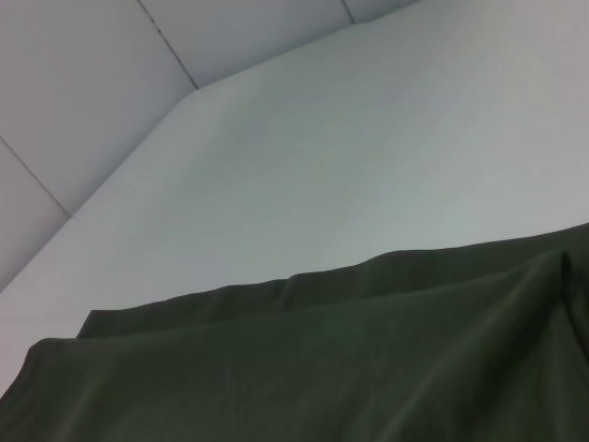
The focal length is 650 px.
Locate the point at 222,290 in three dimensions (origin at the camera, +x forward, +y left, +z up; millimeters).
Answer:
(583, 65, -62)

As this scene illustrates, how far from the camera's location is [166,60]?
4.011 ft

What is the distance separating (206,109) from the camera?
1.105 m

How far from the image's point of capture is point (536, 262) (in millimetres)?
378

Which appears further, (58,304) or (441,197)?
(58,304)

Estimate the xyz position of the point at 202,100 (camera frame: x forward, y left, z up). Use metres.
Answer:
(1.171, 0.167, 0.218)

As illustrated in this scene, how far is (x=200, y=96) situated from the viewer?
1.203m

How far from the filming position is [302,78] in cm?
95.6

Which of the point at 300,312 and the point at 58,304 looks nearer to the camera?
the point at 300,312

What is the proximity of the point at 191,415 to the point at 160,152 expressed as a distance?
65.8cm

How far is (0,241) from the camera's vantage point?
946mm

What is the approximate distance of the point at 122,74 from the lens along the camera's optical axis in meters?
1.144

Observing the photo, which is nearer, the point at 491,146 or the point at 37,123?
the point at 491,146

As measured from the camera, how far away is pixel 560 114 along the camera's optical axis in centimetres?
51.9

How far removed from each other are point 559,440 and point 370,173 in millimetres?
349

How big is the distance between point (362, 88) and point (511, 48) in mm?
191

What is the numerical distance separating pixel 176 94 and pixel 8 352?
25.33 inches

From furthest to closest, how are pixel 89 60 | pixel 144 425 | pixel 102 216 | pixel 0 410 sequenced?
1. pixel 89 60
2. pixel 102 216
3. pixel 0 410
4. pixel 144 425

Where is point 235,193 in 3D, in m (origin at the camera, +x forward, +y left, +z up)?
(0.749, 0.068, 0.032)

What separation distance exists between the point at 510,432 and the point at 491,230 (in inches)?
6.71

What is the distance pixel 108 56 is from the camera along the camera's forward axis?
1126 millimetres

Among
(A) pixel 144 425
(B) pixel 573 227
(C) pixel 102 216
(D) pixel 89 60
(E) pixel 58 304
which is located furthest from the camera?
(D) pixel 89 60
